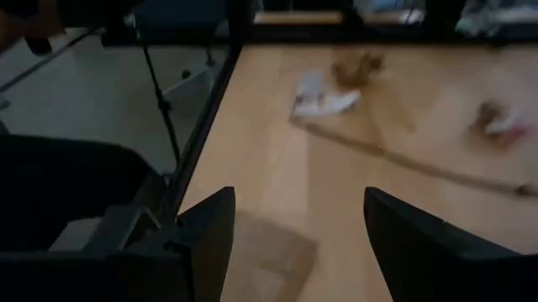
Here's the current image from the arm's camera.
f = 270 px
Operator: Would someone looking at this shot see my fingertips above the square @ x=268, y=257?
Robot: yes
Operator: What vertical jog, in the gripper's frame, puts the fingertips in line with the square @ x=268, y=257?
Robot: 0.100 meters down
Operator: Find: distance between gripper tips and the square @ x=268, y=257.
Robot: ~0.128 meters
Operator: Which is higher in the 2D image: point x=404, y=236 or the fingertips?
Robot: the fingertips
